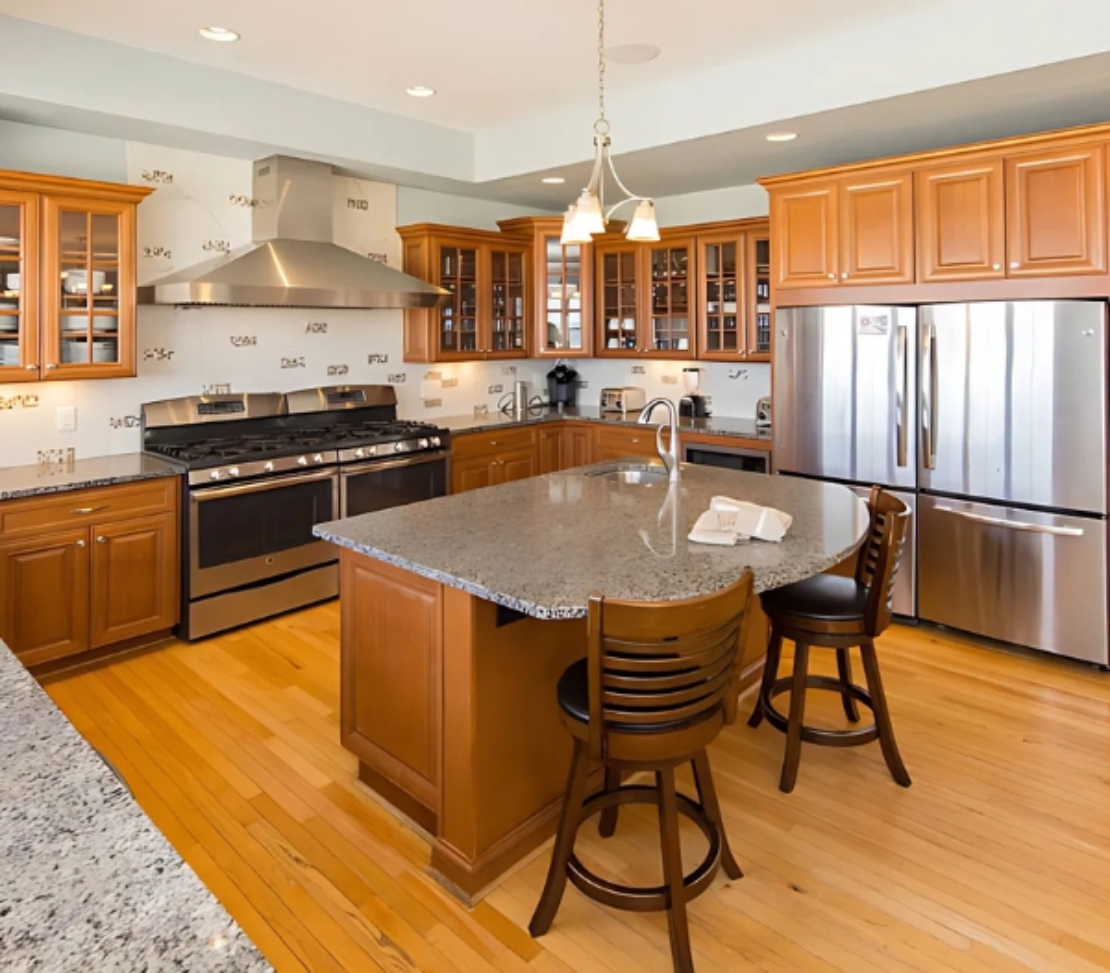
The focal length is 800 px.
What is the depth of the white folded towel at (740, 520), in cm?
244.7
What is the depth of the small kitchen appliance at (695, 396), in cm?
610.2
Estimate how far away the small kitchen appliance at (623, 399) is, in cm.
634.0
